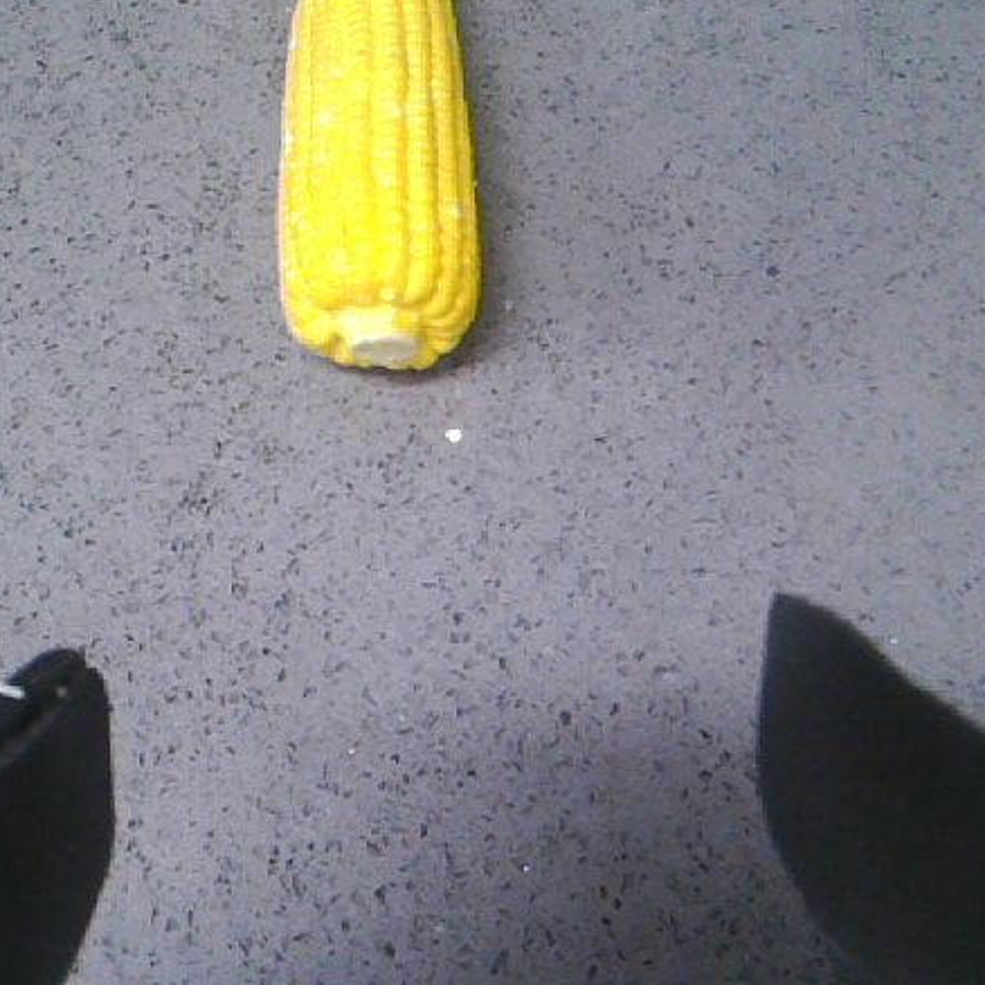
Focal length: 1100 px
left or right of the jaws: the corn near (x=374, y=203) Left.
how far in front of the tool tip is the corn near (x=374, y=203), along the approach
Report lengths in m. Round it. 0.17 m.
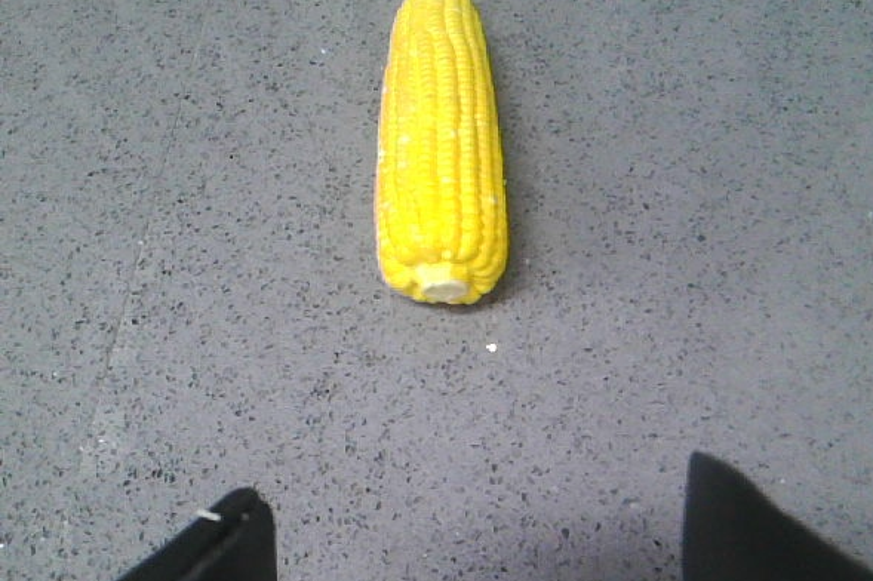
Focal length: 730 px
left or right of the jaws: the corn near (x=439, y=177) Left.
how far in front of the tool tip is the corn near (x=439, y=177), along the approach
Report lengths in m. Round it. 0.18 m.
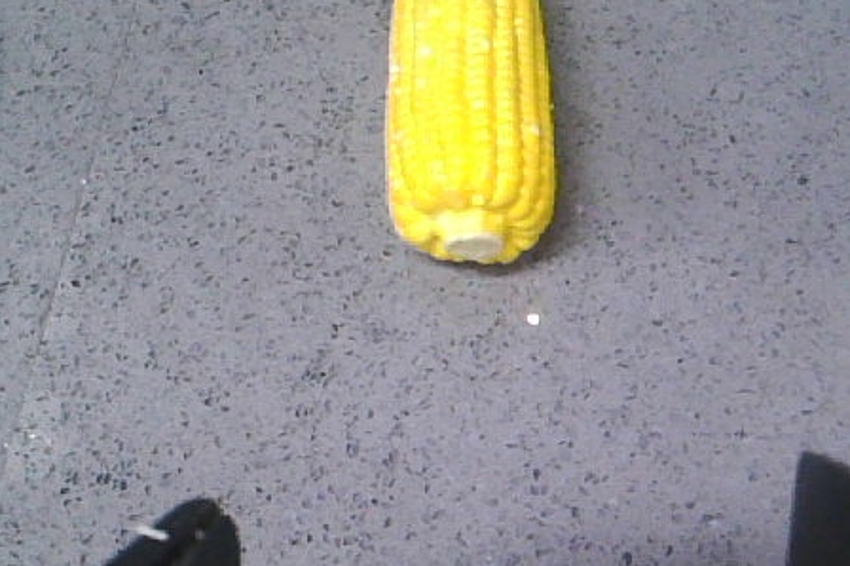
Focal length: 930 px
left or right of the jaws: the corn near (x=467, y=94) Left.
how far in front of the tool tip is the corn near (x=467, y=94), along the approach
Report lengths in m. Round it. 0.18 m.
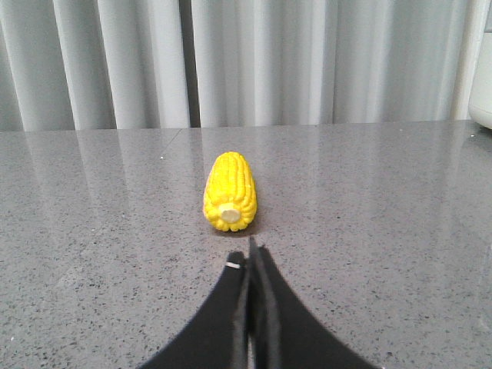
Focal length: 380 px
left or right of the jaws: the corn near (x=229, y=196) Left.
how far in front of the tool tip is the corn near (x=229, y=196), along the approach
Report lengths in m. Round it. 0.22 m.
